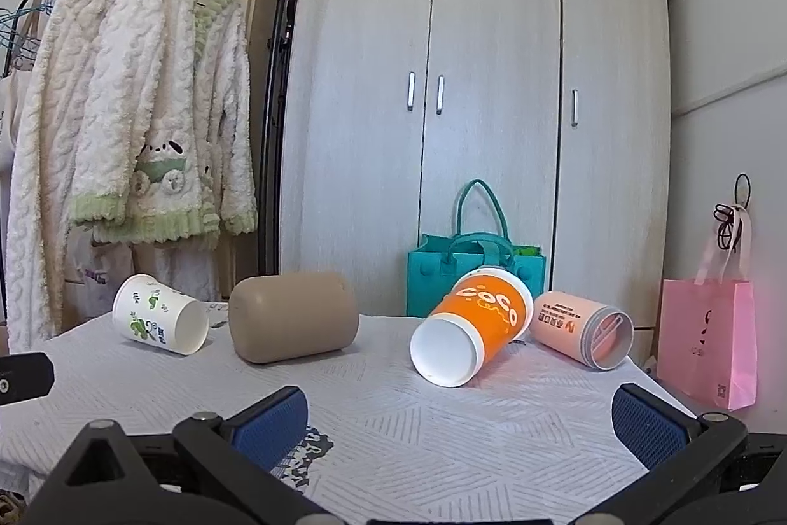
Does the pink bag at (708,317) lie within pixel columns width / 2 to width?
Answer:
Yes.
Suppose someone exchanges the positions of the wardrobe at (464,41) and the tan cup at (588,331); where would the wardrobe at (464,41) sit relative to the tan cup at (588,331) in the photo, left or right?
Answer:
Right.
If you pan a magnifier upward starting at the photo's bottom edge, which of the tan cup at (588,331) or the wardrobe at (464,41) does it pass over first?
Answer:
The tan cup.
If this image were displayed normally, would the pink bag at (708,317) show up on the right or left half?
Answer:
Right.
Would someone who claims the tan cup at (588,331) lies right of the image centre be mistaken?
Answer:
No.
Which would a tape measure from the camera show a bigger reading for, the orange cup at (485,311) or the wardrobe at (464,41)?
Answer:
The wardrobe.
